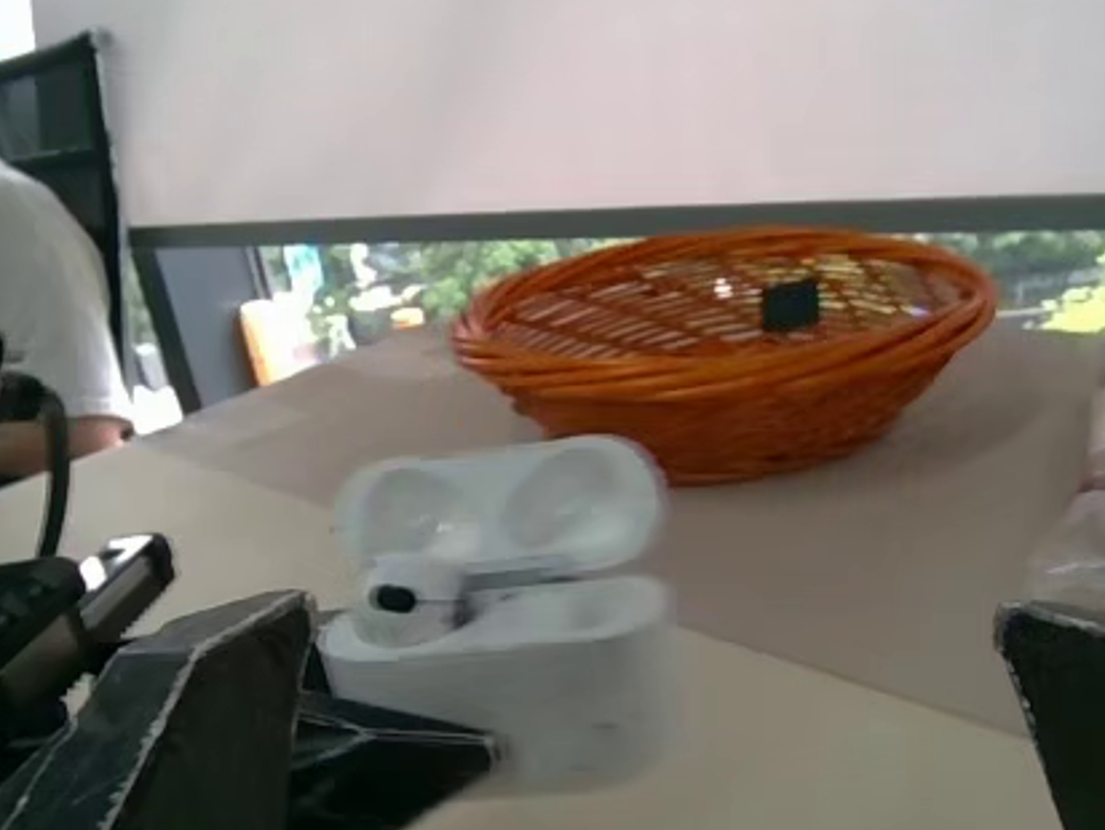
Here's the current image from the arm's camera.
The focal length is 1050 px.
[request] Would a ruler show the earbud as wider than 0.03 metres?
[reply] no
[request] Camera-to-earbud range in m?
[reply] 0.169 metres
